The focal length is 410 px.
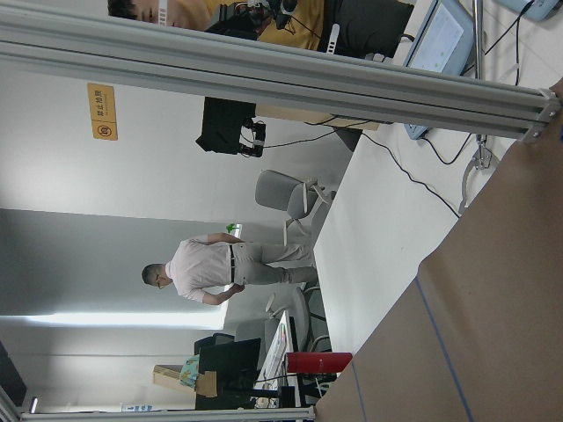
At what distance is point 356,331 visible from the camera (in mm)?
1335

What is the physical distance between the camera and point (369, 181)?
1.315m

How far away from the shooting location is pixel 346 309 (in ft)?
4.715

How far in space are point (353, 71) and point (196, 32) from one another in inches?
6.80

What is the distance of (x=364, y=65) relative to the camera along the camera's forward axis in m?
0.460

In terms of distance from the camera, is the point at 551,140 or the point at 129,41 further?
the point at 551,140

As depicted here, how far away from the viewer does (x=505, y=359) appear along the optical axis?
0.585m

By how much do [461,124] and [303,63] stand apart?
0.747ft

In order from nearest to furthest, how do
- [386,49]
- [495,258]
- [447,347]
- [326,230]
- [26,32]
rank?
1. [26,32]
2. [495,258]
3. [447,347]
4. [386,49]
5. [326,230]

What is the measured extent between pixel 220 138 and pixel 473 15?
2.469 ft

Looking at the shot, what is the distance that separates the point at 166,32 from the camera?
1.342 ft

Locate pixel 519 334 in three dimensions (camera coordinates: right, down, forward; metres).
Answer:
(0.329, 0.174, 0.563)

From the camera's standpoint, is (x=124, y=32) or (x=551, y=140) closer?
(x=124, y=32)

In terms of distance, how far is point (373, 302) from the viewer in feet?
4.056

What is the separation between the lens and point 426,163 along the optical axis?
39.53 inches

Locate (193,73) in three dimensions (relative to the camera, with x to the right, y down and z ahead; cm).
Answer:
(-9.4, -14.5, 43.3)

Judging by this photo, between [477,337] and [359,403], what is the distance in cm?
51.3

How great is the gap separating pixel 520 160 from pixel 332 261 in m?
1.064

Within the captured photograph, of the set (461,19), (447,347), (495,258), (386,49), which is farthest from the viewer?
(386,49)

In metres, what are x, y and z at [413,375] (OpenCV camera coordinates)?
(0.260, 0.332, 0.811)

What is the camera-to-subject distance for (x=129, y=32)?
0.400 m

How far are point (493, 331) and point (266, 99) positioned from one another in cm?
47.8
